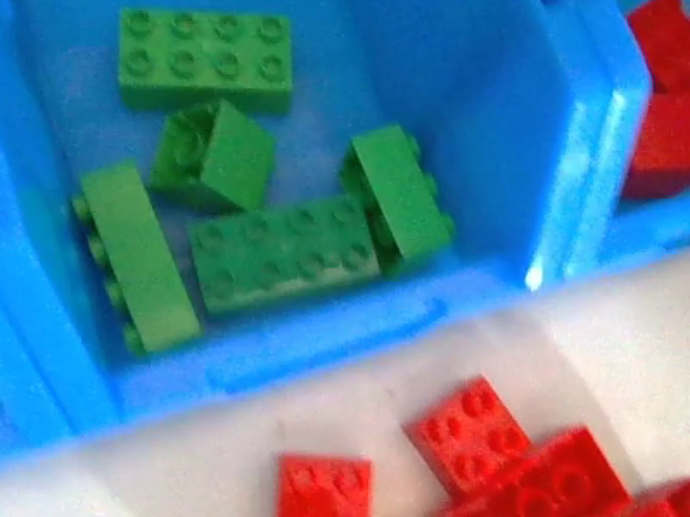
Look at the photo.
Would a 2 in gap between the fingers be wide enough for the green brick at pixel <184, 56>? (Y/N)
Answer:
Y.
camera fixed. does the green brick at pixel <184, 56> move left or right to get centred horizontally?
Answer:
Right.
